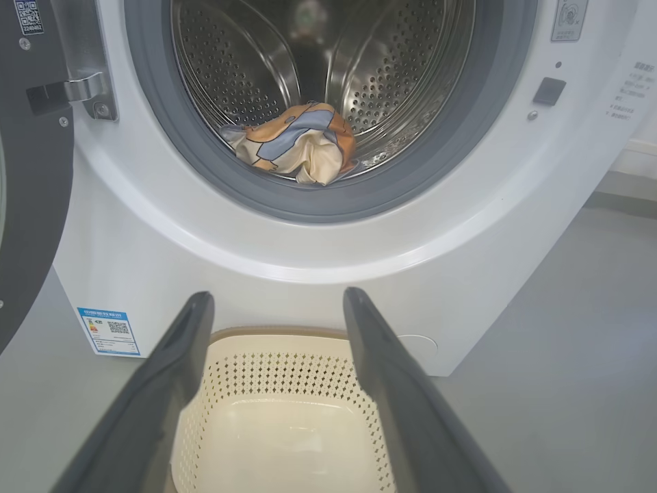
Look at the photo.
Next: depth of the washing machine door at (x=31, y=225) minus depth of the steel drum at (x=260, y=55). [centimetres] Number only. -29.3
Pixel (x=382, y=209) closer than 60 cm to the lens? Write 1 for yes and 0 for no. 1
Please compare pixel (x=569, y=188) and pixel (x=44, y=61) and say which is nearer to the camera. pixel (x=44, y=61)
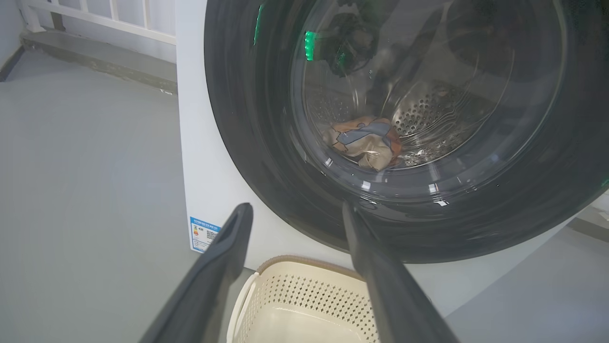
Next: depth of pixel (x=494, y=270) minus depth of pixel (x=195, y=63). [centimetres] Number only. 9.1
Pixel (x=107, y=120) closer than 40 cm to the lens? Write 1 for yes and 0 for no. 0
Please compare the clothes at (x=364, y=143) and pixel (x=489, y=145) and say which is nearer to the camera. pixel (x=489, y=145)
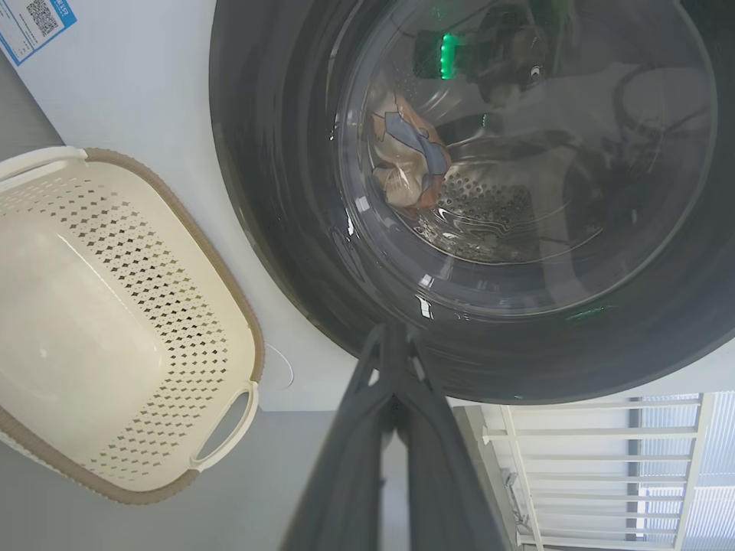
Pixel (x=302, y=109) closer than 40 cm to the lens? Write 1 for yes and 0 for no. 1
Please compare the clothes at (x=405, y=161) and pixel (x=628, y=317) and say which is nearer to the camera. pixel (x=628, y=317)
